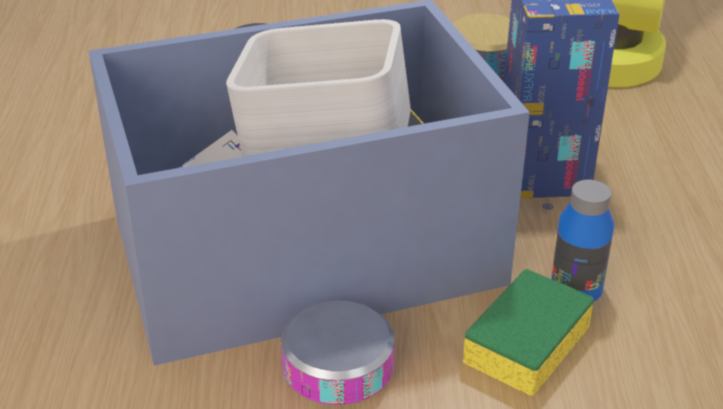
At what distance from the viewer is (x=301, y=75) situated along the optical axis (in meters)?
0.925

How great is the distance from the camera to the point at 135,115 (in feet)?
3.030

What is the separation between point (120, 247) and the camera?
3.121 ft

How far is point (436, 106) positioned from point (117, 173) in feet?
1.000

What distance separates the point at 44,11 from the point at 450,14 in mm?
492

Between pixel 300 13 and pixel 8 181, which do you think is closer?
pixel 8 181

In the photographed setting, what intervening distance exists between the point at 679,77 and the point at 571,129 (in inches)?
11.22

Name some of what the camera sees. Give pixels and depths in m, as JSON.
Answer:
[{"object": "bin", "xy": [322, 100], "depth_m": 0.805}, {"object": "can", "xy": [338, 353], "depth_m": 0.796}]

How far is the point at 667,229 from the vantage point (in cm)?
97.3

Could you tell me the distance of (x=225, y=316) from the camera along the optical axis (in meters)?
0.830

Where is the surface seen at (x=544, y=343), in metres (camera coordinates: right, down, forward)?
(0.136, 0.104, 0.808)

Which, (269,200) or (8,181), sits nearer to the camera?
(269,200)

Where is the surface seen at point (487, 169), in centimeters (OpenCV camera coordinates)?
(9.6, -2.7, 82.9)

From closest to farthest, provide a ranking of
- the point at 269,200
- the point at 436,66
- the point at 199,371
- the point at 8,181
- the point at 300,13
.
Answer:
the point at 269,200
the point at 199,371
the point at 436,66
the point at 8,181
the point at 300,13

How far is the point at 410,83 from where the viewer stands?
99.5 cm

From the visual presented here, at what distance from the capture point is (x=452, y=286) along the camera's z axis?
890mm

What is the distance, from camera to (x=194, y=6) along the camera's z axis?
1.330 meters

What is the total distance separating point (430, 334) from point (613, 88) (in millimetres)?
442
